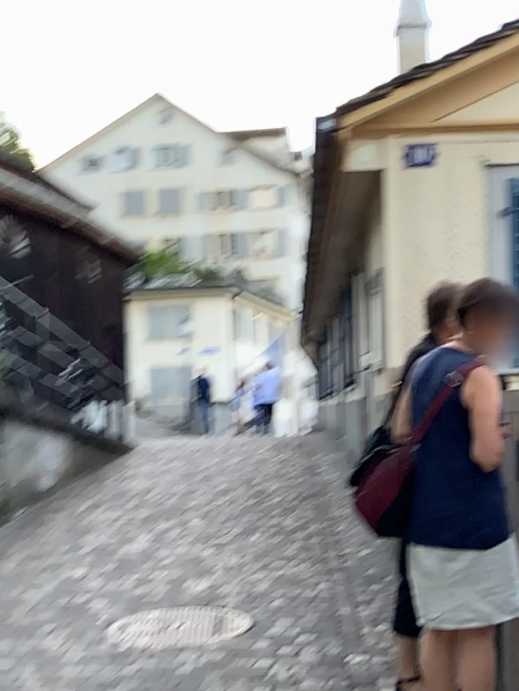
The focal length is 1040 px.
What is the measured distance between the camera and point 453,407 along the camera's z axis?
3.33 m

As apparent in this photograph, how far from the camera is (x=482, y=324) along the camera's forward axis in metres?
3.37

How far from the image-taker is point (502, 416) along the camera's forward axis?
10.8 ft

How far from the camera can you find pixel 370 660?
4422mm

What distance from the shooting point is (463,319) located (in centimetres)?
341

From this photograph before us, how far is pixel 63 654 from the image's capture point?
456 cm

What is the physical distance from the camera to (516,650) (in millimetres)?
3548

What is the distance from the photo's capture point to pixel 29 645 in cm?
470
